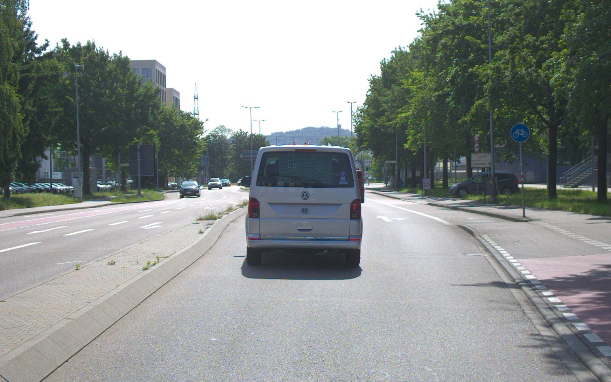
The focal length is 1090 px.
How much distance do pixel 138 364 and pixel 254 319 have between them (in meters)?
2.86

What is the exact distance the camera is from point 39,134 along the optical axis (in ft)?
214

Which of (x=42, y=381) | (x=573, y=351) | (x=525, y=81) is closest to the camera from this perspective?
(x=42, y=381)

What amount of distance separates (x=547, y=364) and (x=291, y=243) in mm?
7608

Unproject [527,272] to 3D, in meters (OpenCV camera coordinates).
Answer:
(3.49, 1.32, 17.00)

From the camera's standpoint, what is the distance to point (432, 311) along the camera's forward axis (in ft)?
40.6

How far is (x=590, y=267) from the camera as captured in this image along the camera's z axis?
17.3m

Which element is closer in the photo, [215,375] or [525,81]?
[215,375]

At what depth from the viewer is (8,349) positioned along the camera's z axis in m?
8.28

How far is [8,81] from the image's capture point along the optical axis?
56.2 metres

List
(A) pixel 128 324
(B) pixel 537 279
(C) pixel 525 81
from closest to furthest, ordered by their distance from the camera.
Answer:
(A) pixel 128 324 → (B) pixel 537 279 → (C) pixel 525 81

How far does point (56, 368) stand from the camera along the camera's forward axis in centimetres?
814

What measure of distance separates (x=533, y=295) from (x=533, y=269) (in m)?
3.79

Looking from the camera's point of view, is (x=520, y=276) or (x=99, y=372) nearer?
(x=99, y=372)

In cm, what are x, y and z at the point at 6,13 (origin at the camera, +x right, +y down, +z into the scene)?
(-1595, -928, 5865)

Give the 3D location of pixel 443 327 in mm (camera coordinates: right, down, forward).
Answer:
(1418, 1418, 11077)

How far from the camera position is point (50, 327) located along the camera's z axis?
373 inches

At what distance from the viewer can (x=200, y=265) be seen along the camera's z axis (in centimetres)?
1769

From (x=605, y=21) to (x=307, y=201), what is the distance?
27.1m

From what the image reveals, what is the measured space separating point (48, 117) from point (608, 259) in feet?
193

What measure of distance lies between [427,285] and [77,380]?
7.78m

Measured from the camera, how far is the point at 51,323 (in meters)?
9.64

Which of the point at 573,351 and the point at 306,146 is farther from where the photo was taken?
the point at 306,146
